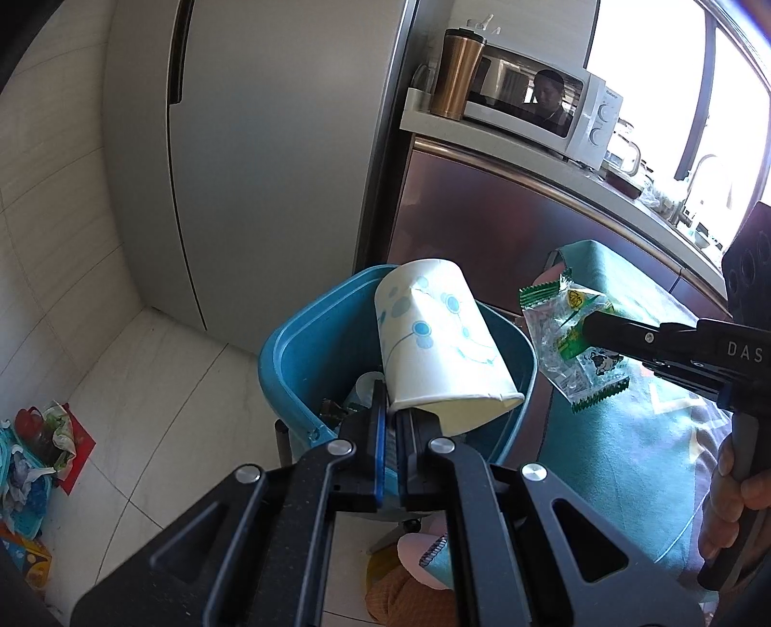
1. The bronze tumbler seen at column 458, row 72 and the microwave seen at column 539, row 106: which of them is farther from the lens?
The microwave.
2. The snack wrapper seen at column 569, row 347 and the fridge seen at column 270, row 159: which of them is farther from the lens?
The fridge.
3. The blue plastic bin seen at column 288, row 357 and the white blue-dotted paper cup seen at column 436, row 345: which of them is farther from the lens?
The blue plastic bin.
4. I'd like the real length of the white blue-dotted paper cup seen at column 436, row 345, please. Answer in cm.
Roughly 8.6 cm.
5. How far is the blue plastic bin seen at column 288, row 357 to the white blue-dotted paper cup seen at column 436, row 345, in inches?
Roughly 6.0 in.
